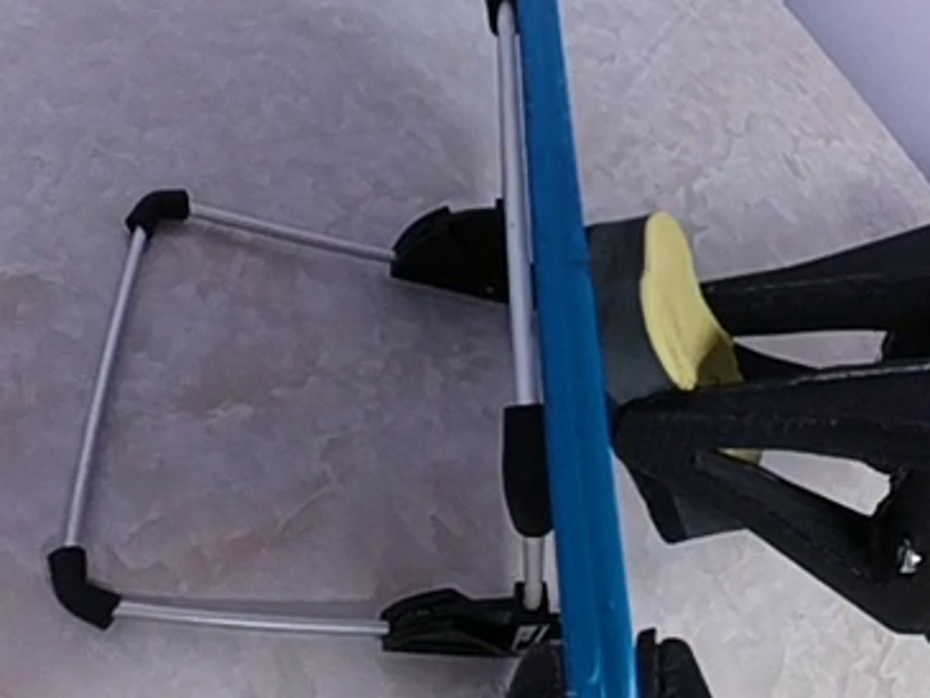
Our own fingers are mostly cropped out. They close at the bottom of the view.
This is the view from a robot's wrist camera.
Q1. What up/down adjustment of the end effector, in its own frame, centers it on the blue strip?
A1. 2.5 cm up.

